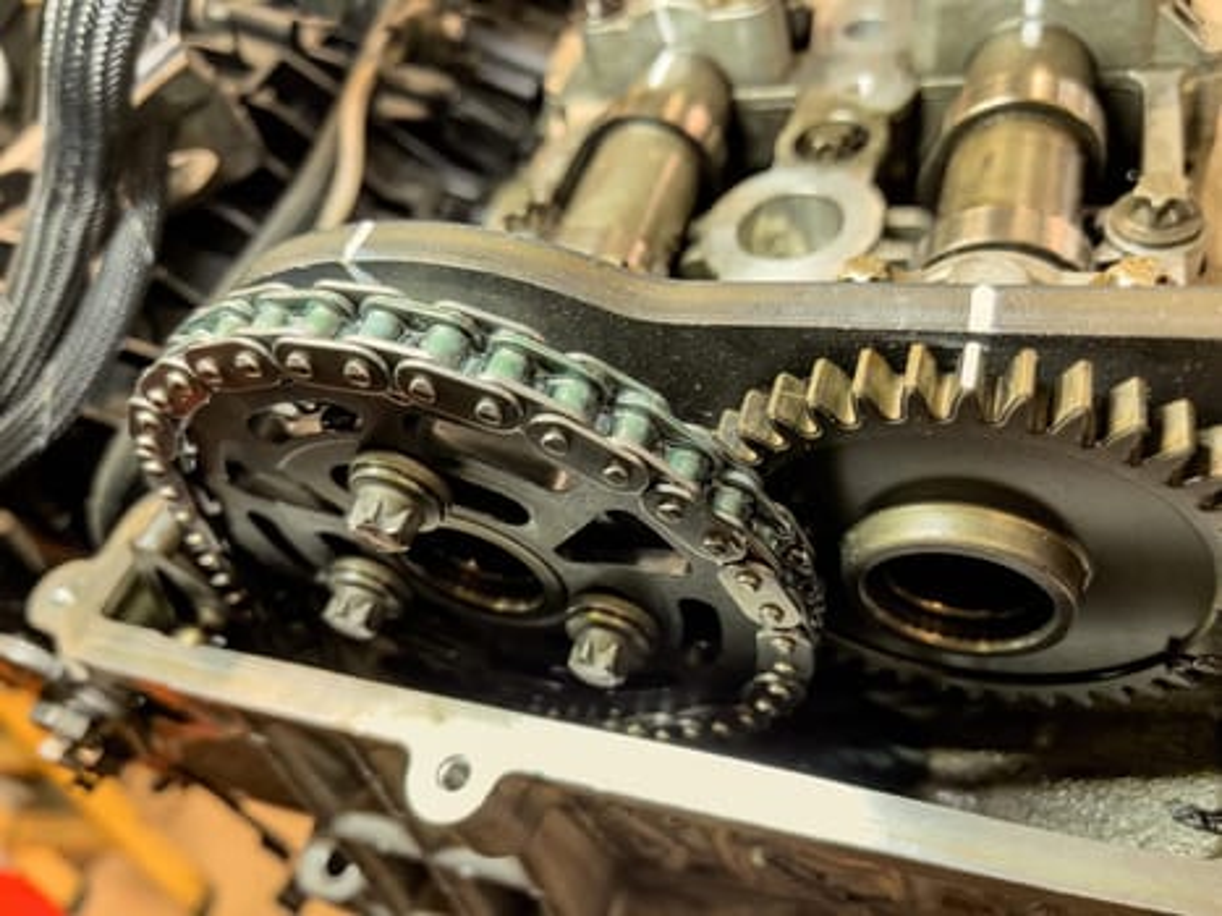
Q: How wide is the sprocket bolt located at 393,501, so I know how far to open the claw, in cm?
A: 1.4 cm.
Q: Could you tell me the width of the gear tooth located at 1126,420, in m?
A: 0.005 m.
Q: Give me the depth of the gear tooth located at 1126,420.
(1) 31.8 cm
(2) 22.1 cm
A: (1)
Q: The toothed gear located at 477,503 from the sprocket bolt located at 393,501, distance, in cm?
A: 2.1 cm.
